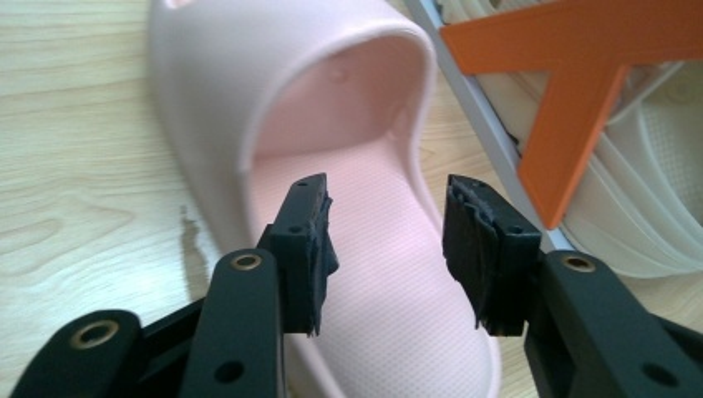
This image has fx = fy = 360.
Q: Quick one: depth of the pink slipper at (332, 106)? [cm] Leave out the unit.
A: 18.1
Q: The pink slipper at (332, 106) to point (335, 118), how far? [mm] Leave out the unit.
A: 6
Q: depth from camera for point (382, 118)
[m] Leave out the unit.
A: 0.176
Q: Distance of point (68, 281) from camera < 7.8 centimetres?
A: No.
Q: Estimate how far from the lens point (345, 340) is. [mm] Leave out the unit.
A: 150
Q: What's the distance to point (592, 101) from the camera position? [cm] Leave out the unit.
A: 16.2
